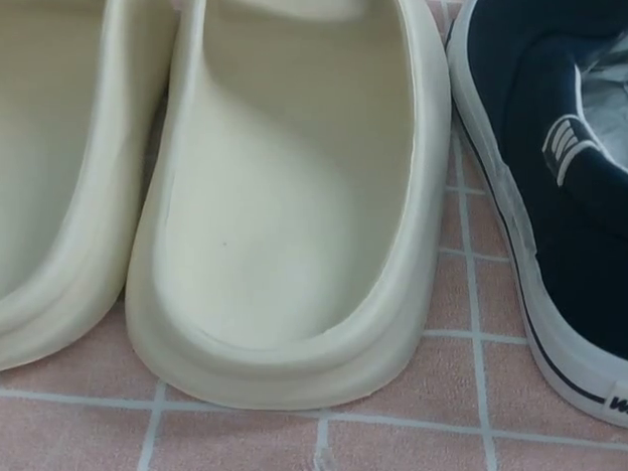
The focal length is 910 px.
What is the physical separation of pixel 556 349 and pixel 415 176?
74mm

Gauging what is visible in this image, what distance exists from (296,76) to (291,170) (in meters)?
0.064

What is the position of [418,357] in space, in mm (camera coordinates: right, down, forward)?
(34, 40, 295)

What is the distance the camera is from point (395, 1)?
33.0 cm

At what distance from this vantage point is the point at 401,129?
338mm

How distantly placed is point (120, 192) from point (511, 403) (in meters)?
0.145

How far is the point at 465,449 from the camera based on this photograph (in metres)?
0.269

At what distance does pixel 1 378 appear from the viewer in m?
0.277

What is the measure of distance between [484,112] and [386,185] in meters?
0.055

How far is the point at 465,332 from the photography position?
1.001 ft

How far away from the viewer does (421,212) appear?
0.303 meters

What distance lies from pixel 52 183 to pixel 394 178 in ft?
0.396

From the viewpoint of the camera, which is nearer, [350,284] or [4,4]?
[350,284]

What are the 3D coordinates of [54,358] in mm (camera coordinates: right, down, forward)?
(-81, 39, 285)

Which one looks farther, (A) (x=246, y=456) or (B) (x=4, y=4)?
(B) (x=4, y=4)

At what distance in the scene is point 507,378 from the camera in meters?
0.291

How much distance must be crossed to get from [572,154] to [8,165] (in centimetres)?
19.5

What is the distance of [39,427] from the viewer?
0.265 meters

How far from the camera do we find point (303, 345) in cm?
26.1

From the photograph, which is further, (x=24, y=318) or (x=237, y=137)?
(x=237, y=137)

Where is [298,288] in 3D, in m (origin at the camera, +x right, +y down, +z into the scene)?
(-0.005, 0.017, 0.293)
